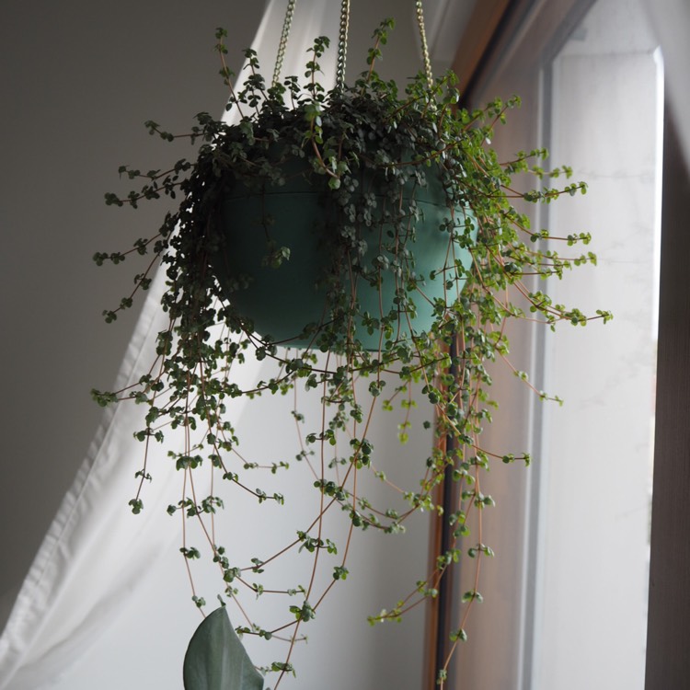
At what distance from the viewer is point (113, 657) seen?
182cm

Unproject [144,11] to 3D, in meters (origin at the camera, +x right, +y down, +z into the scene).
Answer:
(-0.55, -0.91, 2.08)

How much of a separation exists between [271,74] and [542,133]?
1.60ft

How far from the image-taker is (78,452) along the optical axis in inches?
76.4

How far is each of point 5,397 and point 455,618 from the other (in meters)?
1.25

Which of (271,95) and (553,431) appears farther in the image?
(553,431)

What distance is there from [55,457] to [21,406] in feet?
0.55

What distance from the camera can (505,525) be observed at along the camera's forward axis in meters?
1.35

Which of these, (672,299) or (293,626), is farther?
(293,626)

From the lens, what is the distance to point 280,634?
1.90 meters

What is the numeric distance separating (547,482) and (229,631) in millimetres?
602

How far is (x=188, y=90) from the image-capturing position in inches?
80.5

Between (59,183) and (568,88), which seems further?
(59,183)

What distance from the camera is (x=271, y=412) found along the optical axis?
1.93m

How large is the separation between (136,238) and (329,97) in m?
1.23

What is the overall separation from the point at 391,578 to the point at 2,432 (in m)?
1.06

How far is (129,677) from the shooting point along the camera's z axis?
183cm

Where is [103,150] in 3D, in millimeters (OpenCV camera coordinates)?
(-644, -519, 2031)

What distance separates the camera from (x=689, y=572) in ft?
2.32

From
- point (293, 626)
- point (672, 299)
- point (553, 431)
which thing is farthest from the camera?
point (293, 626)

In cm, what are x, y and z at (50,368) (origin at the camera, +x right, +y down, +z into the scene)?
(-77, 6, 198)

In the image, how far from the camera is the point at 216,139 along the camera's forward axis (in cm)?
84

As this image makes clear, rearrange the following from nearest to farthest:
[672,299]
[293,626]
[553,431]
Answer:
[672,299], [553,431], [293,626]
